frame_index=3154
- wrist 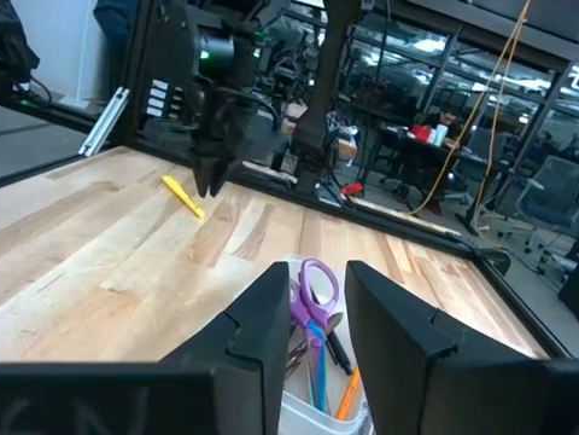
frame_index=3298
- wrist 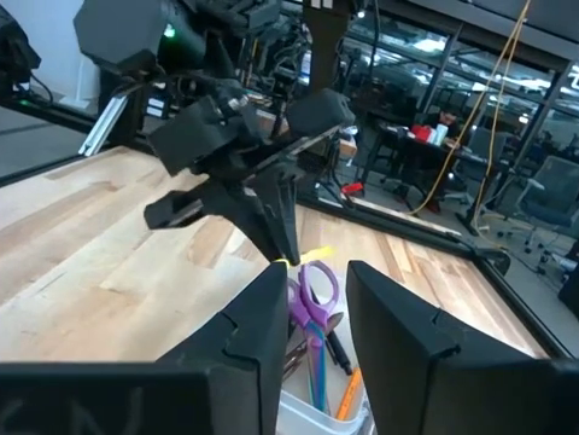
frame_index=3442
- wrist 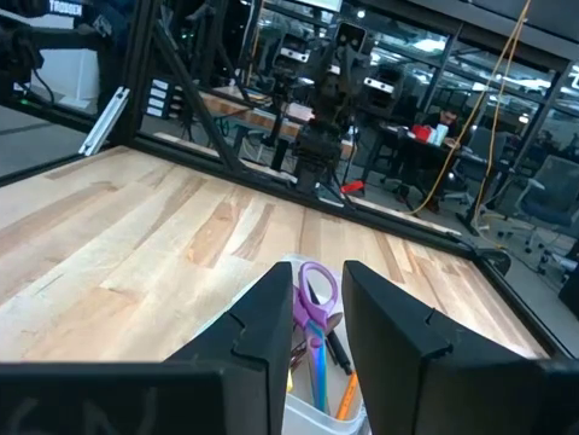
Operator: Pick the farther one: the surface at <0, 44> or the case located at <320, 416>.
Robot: The surface at <0, 44>
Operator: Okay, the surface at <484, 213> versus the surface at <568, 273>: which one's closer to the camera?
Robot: The surface at <568, 273>
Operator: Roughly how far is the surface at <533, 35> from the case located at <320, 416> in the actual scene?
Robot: 489.8 centimetres
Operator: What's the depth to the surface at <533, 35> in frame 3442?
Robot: 397.6 centimetres
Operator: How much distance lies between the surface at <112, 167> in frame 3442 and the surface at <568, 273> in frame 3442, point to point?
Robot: 394.7 centimetres
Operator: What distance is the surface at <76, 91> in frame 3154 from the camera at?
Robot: 351.0 centimetres
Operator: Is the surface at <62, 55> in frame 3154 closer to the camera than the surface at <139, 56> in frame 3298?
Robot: No
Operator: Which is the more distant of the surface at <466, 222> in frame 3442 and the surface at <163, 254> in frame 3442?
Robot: The surface at <466, 222> in frame 3442
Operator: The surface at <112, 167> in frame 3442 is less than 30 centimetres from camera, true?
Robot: No
